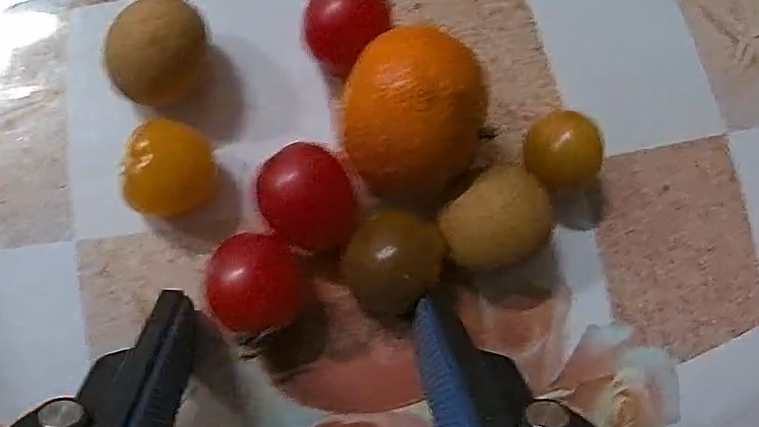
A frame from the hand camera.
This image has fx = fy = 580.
Does the red tomato @ [254, 283] appear somewhere other than right of the photo's centre? Return JSON.
Answer: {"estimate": "yes"}
If I'm looking into the lens and want the dark tomato @ [306, 198] moved next to the brown fruit @ [156, 38], do I move it to my right or left? Return JSON.
Answer: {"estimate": "right"}
To separate the dark tomato @ [306, 198] from the brown fruit @ [156, 38] by inserting the gripper between them, on which side of the brown fruit @ [156, 38] does it enter in the image, left or right? Return JSON.
Answer: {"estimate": "right"}
Cropping away the upper part of the picture bit by bit, which of the brown fruit @ [156, 38] or the red tomato @ [254, 283] is the last to remain? Return JSON.
Answer: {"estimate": "the red tomato"}
